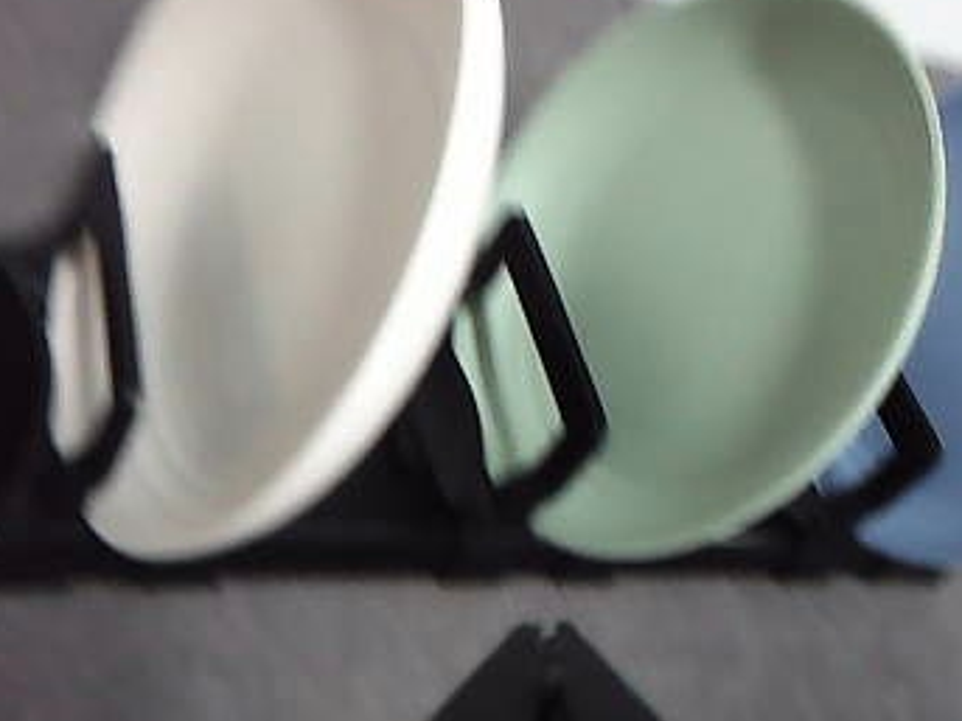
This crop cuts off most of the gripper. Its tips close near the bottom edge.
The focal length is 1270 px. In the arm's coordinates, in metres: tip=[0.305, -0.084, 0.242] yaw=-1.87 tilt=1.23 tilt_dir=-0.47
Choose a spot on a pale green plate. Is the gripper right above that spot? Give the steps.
Pale green plate: pixel (730, 169)
Where the gripper would land: below the picture
Gap right in the picture ≈ 0.109 m
Gap up in the picture ≈ 0.298 m
Picture right, in the arm's axes = (cos(yaw), sin(yaw)) = (cos(-1.87), sin(-1.87)) = (-0.295, -0.956)
Picture up, in the arm's axes = (-sin(yaw), cos(yaw)) = (0.956, -0.295)
Move = gap right × picture right + gap up × picture up = 0.109 × (-0.295, -0.956) + 0.298 × (0.956, -0.295) = (0.253, -0.192) m
New position = tip + move = (0.305, -0.084) + (0.253, -0.192) = (0.558, -0.276) m
Length of the move = √(0.253² + (-0.192)²) = 0.318 m
Lined up (within 0.02 m)? 0.318 ≥ 0.02, so no
